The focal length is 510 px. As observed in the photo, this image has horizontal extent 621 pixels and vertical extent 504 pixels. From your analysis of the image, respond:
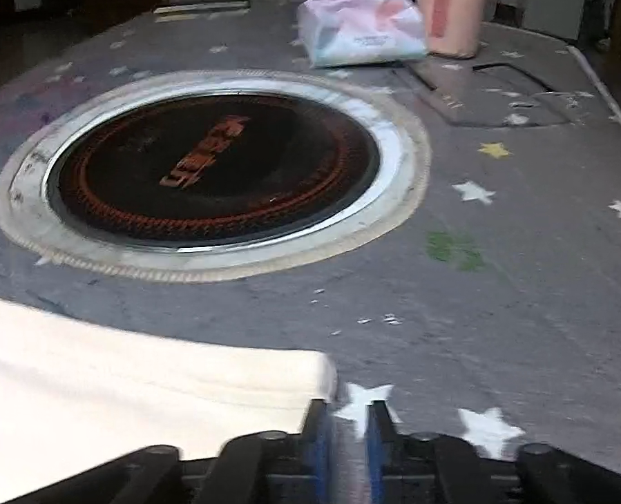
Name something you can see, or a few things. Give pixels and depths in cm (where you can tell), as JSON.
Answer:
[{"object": "clear lid", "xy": [493, 94]}, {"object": "tissue pack", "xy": [362, 25], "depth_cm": 47.5}, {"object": "garment", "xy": [23, 398], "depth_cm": 17.3}]

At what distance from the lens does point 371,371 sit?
198mm

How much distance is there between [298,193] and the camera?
30.8 centimetres

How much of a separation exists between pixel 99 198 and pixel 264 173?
0.11 m

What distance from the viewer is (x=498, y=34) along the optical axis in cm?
69.0

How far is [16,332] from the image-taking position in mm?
199

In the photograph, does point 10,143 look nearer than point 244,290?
No

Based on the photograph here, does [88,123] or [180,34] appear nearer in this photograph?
[88,123]

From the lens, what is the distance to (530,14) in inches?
141.03

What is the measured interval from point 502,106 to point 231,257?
0.31 meters

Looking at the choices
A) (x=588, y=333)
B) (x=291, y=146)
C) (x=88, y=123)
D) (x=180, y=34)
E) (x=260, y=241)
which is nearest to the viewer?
(x=588, y=333)

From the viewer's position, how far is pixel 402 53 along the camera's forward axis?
491mm

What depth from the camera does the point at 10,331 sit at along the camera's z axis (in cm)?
20.0

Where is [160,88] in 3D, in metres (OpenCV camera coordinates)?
(-0.143, -0.156, 0.457)

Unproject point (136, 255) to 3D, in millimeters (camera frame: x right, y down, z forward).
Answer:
(-91, 1, 258)

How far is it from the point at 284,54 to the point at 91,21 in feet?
11.49

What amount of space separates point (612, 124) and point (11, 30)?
4.83 metres

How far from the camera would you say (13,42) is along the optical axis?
135.12 inches
